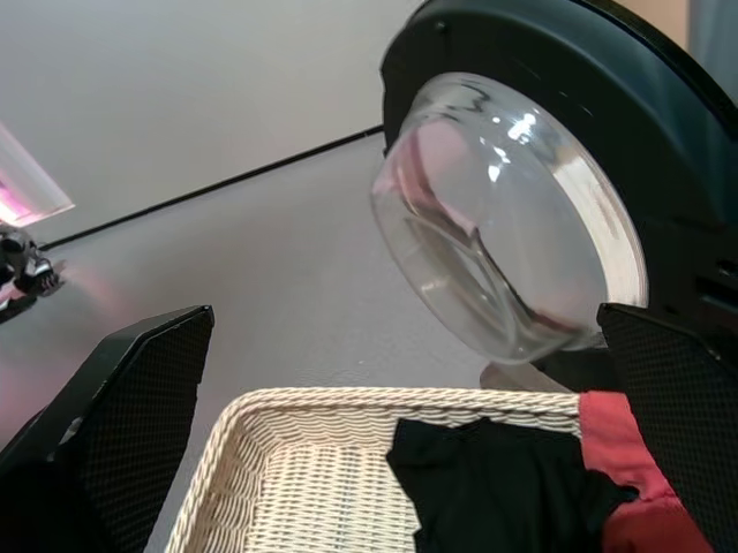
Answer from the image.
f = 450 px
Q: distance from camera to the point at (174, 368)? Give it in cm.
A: 8.7
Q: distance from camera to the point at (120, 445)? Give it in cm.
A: 7.0
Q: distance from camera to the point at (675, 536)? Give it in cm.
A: 25.5
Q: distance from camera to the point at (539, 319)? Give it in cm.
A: 36.8
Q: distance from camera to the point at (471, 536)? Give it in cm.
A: 30.7
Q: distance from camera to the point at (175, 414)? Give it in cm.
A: 8.7
